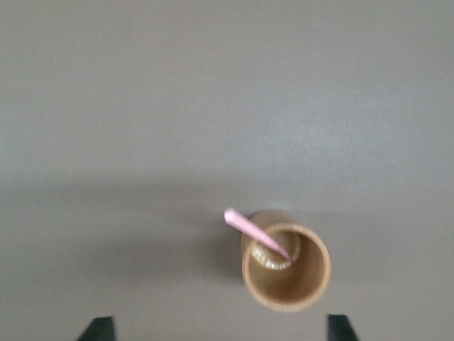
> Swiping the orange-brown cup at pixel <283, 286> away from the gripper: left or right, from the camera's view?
Right.
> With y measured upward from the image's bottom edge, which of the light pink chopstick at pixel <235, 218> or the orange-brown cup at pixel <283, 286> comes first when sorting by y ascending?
The orange-brown cup.
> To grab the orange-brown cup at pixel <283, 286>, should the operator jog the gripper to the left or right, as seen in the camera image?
Right.
